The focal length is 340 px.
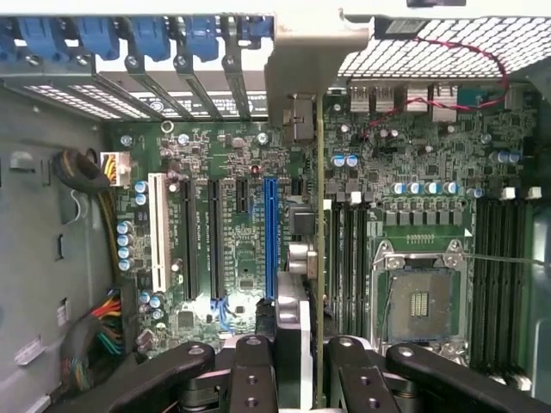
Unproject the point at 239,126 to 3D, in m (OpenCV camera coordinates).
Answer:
(-0.026, -0.062, 0.249)

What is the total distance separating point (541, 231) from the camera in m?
0.255

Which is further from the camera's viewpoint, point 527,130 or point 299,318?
point 527,130

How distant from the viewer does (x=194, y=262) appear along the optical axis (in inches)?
9.96

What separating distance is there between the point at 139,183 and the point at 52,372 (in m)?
0.126

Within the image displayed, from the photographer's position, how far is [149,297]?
0.815 ft

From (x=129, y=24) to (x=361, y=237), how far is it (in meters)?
0.197

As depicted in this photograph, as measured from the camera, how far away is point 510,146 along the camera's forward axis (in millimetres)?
257

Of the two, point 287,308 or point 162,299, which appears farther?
point 162,299

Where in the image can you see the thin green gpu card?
(320, 214)

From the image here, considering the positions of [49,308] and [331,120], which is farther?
[331,120]

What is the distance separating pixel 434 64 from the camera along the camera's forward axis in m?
0.189

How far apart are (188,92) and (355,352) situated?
14.6 cm

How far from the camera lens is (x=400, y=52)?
17.0cm

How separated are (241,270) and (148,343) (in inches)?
3.55

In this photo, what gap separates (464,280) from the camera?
0.263 meters

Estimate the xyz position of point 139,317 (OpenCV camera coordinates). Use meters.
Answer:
(-0.103, 0.081, 0.255)

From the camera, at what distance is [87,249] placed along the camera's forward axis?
0.734ft
